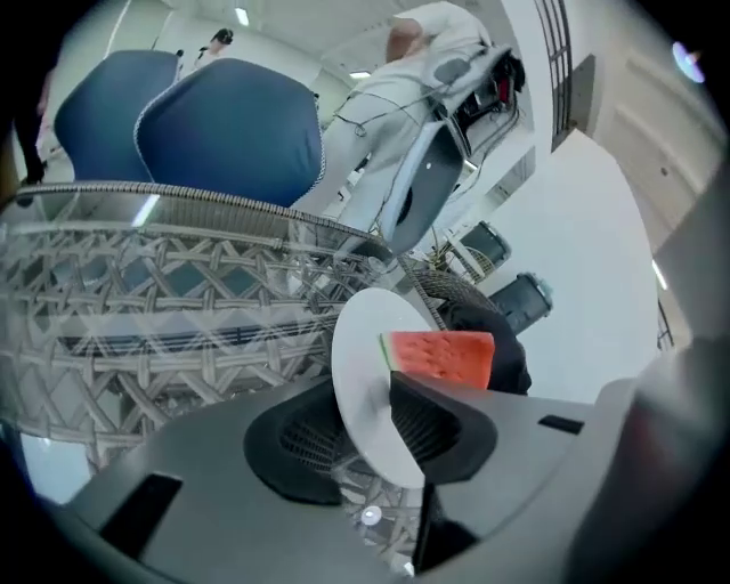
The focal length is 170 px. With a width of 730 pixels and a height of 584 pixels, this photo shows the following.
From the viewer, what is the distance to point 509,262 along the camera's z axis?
81.81 inches

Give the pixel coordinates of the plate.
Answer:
(363, 366)

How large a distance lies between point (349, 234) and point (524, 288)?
2.269 meters

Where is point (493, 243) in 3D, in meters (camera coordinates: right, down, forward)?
(1.530, -0.552, 1.789)

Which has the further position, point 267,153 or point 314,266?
point 267,153

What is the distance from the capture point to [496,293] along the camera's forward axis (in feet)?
5.946

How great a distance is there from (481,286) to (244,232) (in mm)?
2899

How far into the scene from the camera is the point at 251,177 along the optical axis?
28.6cm

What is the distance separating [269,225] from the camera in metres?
0.179

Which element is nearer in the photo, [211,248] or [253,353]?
[253,353]

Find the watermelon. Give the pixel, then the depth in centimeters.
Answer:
(439,357), 11.7 centimeters

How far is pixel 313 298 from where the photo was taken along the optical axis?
157mm

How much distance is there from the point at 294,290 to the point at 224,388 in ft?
0.315

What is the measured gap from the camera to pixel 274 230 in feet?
0.587

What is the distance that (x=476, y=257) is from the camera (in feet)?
5.392

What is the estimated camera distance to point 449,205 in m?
1.934

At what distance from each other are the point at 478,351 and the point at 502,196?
14.239 ft

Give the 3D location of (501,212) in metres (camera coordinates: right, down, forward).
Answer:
(2.056, -1.173, 2.127)

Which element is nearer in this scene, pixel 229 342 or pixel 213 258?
pixel 229 342
